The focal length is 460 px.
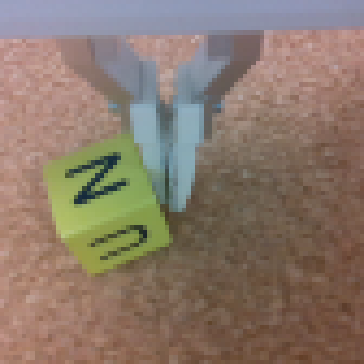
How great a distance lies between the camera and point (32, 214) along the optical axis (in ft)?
0.64

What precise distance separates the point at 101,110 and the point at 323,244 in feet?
0.39

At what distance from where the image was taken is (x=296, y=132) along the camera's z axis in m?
0.20

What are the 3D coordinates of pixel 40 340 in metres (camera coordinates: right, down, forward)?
(-0.052, 0.057, 0.165)

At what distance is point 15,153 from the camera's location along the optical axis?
0.21m

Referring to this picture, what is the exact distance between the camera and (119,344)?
0.527 feet

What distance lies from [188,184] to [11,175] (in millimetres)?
84

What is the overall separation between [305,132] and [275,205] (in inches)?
1.52

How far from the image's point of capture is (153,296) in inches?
6.61

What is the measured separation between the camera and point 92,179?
6.02 inches

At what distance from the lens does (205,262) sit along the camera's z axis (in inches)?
6.78

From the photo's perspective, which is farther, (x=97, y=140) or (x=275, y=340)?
(x=97, y=140)

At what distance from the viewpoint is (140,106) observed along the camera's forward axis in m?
0.20

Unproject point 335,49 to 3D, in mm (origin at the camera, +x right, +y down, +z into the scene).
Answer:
(71, -63, 219)

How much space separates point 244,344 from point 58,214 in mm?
76

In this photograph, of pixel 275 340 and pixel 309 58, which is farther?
pixel 309 58
